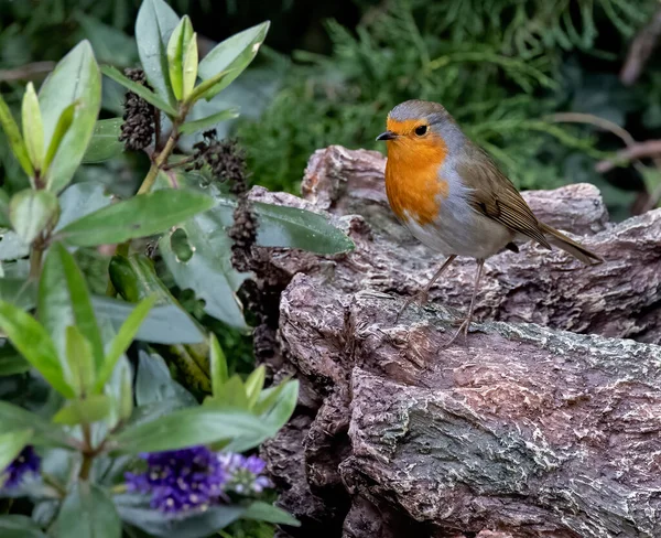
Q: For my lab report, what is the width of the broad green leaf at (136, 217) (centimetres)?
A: About 1.9 cm across.
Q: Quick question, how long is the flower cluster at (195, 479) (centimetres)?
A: 6.6 cm, roughly.
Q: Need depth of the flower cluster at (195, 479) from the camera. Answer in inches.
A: Close to 26.5 in.
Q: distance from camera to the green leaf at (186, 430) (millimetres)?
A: 662 mm.
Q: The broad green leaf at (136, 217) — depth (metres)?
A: 0.712 m or so.
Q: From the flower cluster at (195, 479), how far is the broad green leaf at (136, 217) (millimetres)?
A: Best guess: 135 mm.
